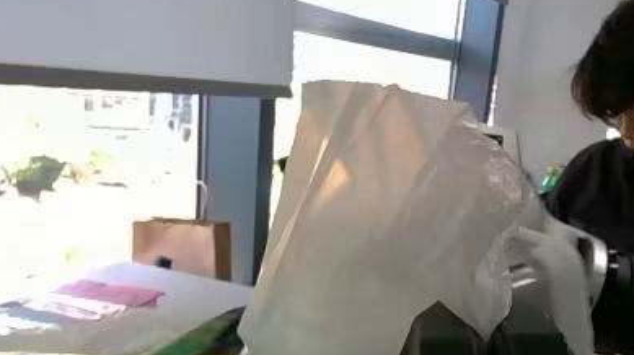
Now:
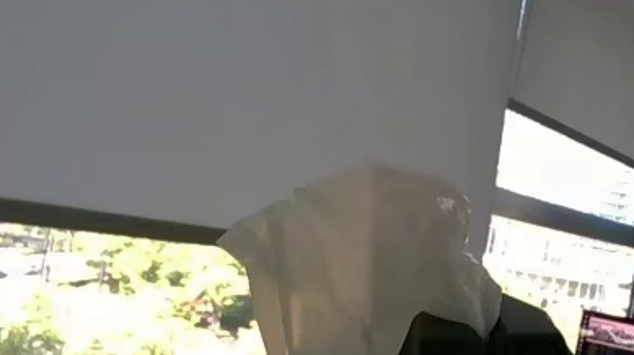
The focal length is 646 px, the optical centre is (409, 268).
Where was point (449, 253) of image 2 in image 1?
moved
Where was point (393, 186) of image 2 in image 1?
moved
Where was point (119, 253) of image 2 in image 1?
out of view
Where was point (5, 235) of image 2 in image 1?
out of view
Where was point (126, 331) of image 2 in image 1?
out of view
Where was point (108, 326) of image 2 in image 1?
out of view
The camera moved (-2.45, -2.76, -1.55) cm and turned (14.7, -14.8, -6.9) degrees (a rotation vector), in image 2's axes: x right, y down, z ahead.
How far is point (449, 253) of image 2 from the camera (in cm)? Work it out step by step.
In image 1: it moved, so can't triangulate
Estimated depth ≈ 10.6 cm
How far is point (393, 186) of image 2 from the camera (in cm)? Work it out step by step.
In image 1: it moved, so can't triangulate
Estimated depth ≈ 11.1 cm
